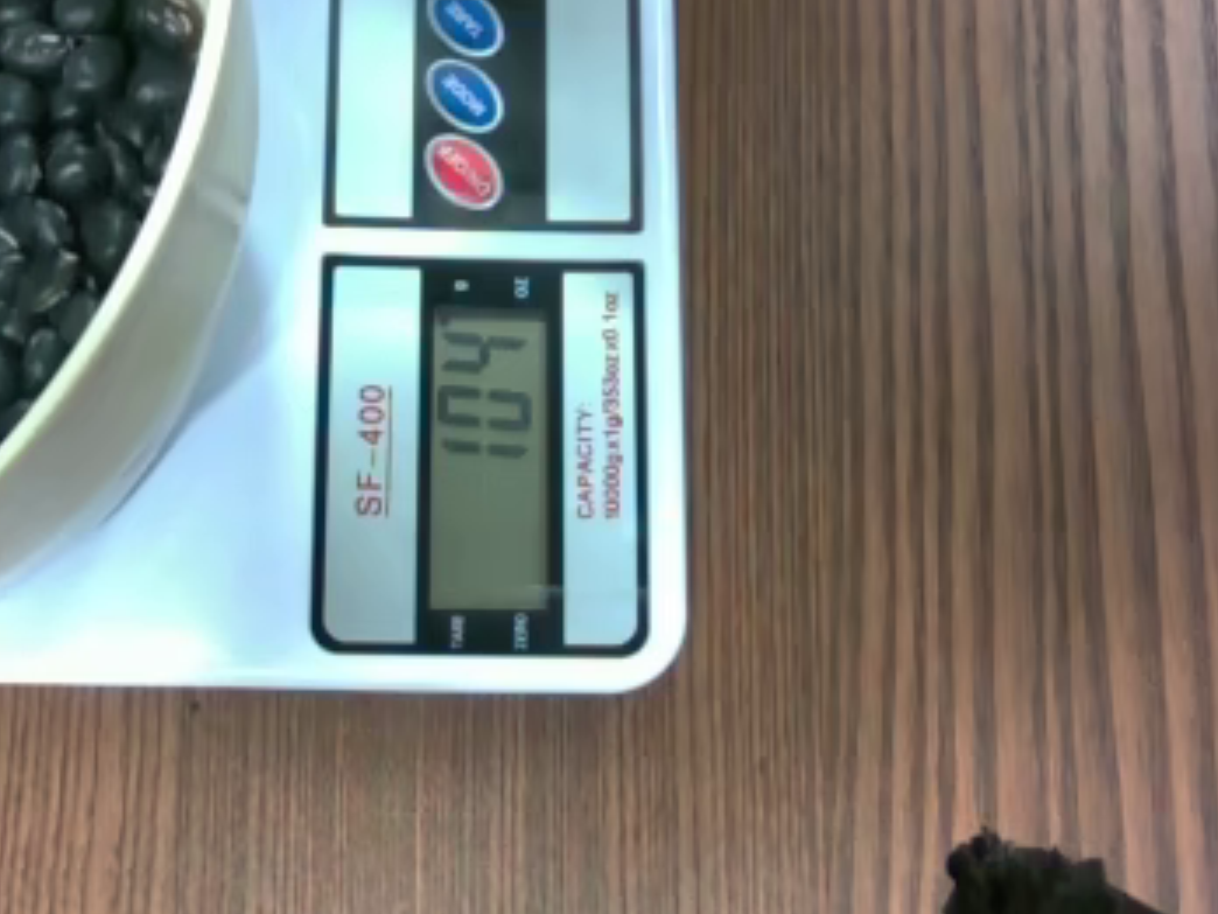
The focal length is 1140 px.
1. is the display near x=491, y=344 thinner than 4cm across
Yes
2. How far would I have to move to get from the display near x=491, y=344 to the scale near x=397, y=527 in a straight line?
Estimated: 3.5cm.
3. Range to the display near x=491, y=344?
19.6cm, roughly.
